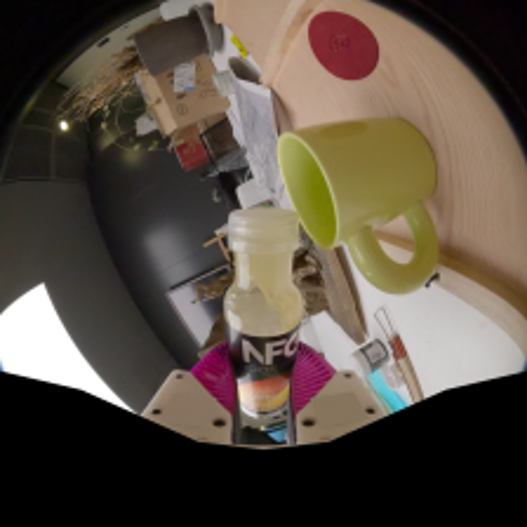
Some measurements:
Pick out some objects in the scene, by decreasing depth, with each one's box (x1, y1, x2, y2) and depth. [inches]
red box: [174, 141, 209, 172]; 67.0 in
yellow-green mug: [278, 118, 438, 294]; 3.2 in

